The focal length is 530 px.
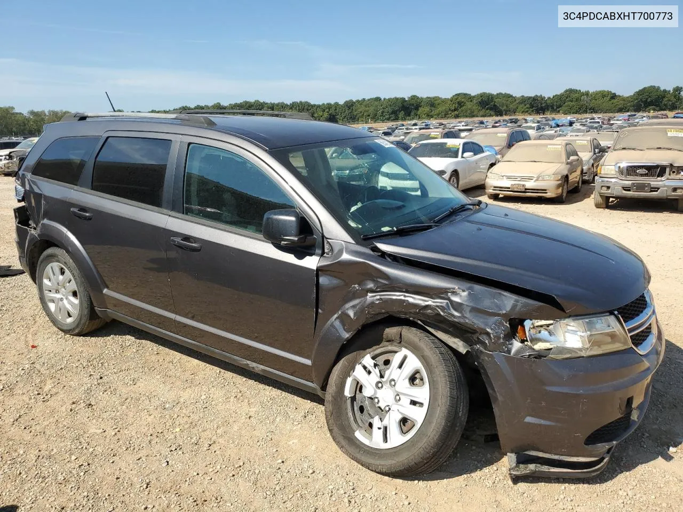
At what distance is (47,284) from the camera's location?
4570mm

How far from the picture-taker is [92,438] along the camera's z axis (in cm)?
317

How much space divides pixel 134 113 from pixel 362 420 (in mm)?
3066

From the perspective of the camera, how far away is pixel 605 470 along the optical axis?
2.81 meters

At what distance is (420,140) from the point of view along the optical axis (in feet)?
78.2

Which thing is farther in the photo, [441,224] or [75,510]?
[441,224]

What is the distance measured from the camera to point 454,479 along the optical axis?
109 inches

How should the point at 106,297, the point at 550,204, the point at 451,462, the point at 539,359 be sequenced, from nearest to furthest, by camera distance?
the point at 539,359
the point at 451,462
the point at 106,297
the point at 550,204

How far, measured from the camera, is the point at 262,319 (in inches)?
125

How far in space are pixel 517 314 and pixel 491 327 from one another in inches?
5.3

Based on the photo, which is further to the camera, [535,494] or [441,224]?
[441,224]

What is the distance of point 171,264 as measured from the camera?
349 cm

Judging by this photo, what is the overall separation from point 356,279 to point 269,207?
28.3 inches

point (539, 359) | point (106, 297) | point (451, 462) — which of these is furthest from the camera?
point (106, 297)

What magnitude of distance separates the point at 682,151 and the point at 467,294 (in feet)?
34.7

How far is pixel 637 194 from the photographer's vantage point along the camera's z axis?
34.9 feet

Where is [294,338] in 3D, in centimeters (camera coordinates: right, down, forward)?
(-27, 48, 308)

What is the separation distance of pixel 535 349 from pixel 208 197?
2.15 metres

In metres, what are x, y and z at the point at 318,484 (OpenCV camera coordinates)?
(-0.12, 1.19, 2.76)

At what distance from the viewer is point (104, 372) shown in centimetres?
401

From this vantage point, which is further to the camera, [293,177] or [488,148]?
[488,148]

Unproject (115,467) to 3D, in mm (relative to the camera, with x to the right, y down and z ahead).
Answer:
(-1246, 1167, 2904)

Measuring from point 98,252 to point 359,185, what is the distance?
2.08 meters
